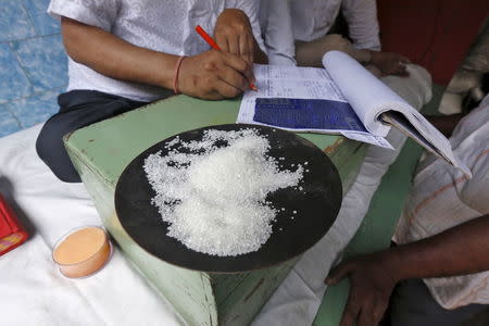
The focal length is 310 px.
1. What is the distance between the camera and point (389, 212)?
Options: 55 cm | 107 cm
55 cm
2. How far away from the viewer does the red pen located at (214, 46) sit?
Options: 46 cm | 82 cm
46 cm
3. Please tell me whether point (197, 184) or point (96, 251) is farther from the camera.
Options: point (96, 251) | point (197, 184)
point (96, 251)
4. Tell me how far into the scene the open ledger book located at (337, 105) sits, measured from the camera.
Options: 84 cm | 161 cm | 44 cm
44 cm
5. From where this photo was taken, how far away is the printed form located at (302, 103)?
Options: 24 cm | 44 cm
44 cm
6. More than 200 cm between the camera and point (16, 48)?
Options: No | Yes
No
